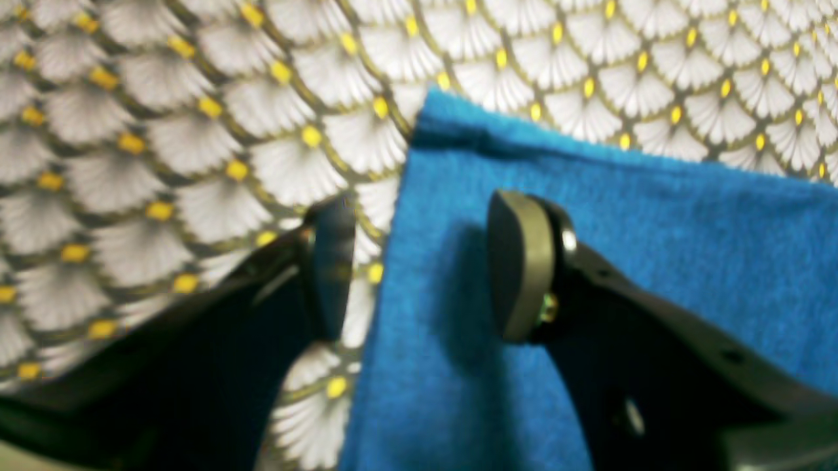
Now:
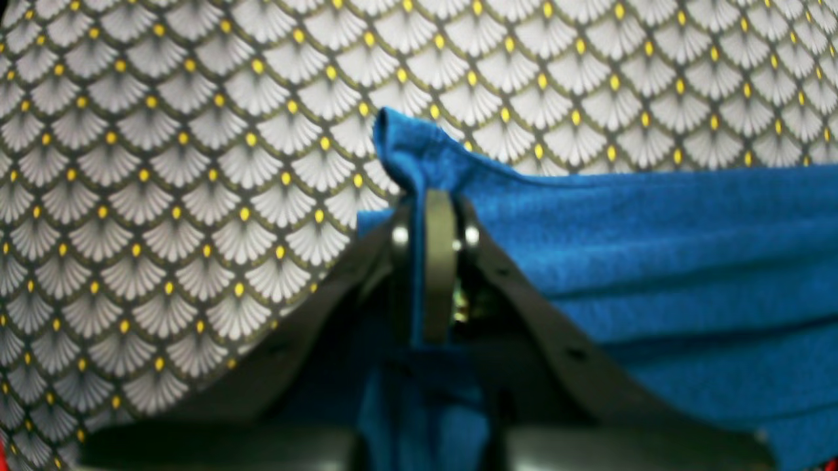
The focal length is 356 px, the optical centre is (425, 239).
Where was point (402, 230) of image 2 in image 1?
moved
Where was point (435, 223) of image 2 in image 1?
moved
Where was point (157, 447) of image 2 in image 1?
on the gripper
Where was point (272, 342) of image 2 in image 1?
on the gripper
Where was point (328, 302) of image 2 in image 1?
on the gripper
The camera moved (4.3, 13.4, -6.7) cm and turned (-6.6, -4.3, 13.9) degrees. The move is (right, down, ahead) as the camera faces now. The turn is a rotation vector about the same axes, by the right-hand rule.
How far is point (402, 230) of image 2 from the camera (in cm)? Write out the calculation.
Same point in image 1: it moved, so can't triangulate
Estimated depth ~ 10.0 cm
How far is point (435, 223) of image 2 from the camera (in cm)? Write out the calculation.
Same point in image 1: it moved, so can't triangulate
Estimated depth ~ 9.9 cm
